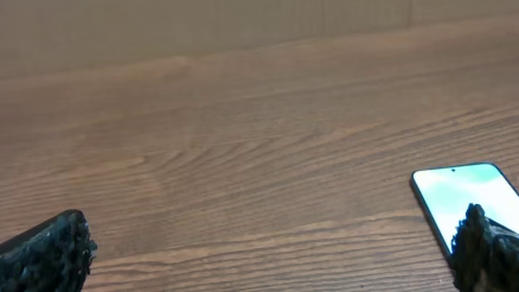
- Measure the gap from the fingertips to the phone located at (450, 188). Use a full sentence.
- The gap from the gripper tips to the phone located at (450, 188) is around 26.4 cm.
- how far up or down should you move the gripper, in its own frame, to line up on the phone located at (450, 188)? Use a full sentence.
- The gripper's vertical error to the phone located at (450, 188), expressed in its own frame, is 13.4 cm down.
